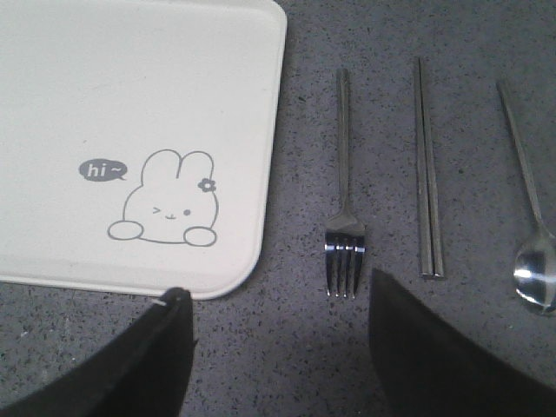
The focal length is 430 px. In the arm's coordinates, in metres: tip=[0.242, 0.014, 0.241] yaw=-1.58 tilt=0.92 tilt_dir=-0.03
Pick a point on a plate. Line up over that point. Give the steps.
Plate: pixel (137, 104)
Where the gripper would land: (281, 390)
Gap right in the image ≈ -0.103 m
Gap up in the image ≈ 0.195 m
Image right, in the arm's axes = (cos(yaw), sin(yaw)) = (cos(-1.58), sin(-1.58)) = (-0.009, -1.000)
Image up, in the arm's axes = (-sin(yaw), cos(yaw)) = (1.000, -0.009)
Move = gap right × image right + gap up × image up = -0.103 × (-0.009, -1.000) + 0.195 × (1.000, -0.009) = (0.196, 0.101) m
Target = tip + move = (0.242, 0.014) + (0.196, 0.101) = (0.438, 0.115) m
Distance to move = √(0.196² + 0.101²) = 0.220 m
Lined up before the move (within 0.02 m)? 0.220 ≥ 0.02, so no
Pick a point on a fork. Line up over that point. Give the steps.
Fork: pixel (344, 239)
Where the gripper would land: (281, 390)
Gap right in the image ≈ 0.040 m
Gap up in the image ≈ 0.083 m
Image right, in the arm's axes = (cos(yaw), sin(yaw)) = (cos(-1.58), sin(-1.58)) = (-0.009, -1.000)
Image up, in the arm's axes = (-sin(yaw), cos(yaw)) = (1.000, -0.009)
Move = gap right × image right + gap up × image up = 0.040 × (-0.009, -1.000) + 0.083 × (1.000, -0.009) = (0.083, -0.041) m
Target = tip + move = (0.242, 0.014) + (0.083, -0.041) = (0.325, -0.027) m
Distance to move = √(0.083² + (-0.041)²) = 0.093 m
Lined up before the move (within 0.02 m)? 0.093 ≥ 0.02, so no
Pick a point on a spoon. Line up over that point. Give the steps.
Spoon: pixel (535, 258)
Where the gripper would land: (281, 390)
Gap right in the image ≈ 0.156 m
Gap up in the image ≈ 0.071 m
Image right, in the arm's axes = (cos(yaw), sin(yaw)) = (cos(-1.58), sin(-1.58)) = (-0.009, -1.000)
Image up, in the arm's axes = (-sin(yaw), cos(yaw)) = (1.000, -0.009)
Move = gap right × image right + gap up × image up = 0.156 × (-0.009, -1.000) + 0.071 × (1.000, -0.009) = (0.070, -0.157) m
Target = tip + move = (0.242, 0.014) + (0.070, -0.157) = (0.312, -0.143) m
Distance to move = √(0.070² + (-0.157)²) = 0.172 m
Lined up before the move (within 0.02 m)? 0.172 ≥ 0.02, so no
